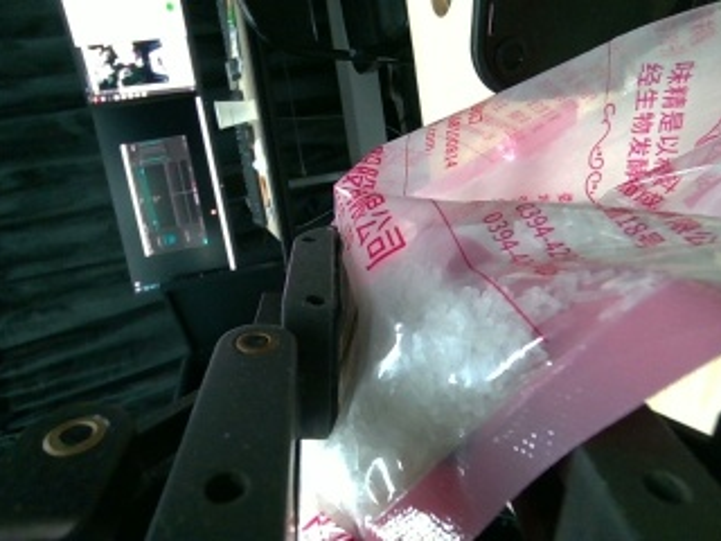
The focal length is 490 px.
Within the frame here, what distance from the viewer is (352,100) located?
158.9 centimetres

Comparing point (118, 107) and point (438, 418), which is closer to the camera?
point (438, 418)

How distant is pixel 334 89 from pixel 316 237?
1.83 metres

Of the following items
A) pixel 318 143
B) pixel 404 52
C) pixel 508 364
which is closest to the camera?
pixel 508 364

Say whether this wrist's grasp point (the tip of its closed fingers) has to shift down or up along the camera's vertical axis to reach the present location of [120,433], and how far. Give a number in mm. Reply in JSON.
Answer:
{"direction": "down", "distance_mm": 18}

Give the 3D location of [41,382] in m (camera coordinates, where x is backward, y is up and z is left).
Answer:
(-1.948, -0.455, 1.302)

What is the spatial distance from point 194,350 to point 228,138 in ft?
2.77

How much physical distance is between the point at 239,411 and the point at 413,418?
0.03 meters

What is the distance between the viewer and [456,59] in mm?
462

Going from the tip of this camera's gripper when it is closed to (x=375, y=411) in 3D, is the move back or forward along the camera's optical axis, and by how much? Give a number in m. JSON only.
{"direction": "back", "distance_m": 0.030}

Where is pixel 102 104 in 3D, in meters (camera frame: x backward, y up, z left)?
(-1.512, 0.522, 0.813)

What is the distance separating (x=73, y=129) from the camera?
181.6 centimetres

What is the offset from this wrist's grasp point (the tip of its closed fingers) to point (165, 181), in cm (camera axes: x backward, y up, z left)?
(-147.5, 29.5, 64.7)

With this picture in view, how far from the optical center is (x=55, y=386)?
1.96 metres

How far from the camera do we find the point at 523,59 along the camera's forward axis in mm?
144

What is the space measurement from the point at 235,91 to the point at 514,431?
1.53 metres

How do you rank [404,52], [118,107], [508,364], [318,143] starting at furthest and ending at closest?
[318,143] → [118,107] → [404,52] → [508,364]

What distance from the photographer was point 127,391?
6.608ft

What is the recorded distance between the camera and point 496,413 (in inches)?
2.60

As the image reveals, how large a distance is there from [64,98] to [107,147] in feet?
1.53

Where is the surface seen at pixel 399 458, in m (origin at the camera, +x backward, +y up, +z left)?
(-0.076, -0.029, -0.006)

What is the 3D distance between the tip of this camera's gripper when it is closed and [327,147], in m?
1.80

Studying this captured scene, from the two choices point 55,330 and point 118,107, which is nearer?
point 118,107

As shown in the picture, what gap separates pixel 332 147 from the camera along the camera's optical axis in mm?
1849

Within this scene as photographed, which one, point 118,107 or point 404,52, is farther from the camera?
point 118,107

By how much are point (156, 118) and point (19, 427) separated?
142.3 centimetres

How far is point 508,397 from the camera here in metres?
0.07
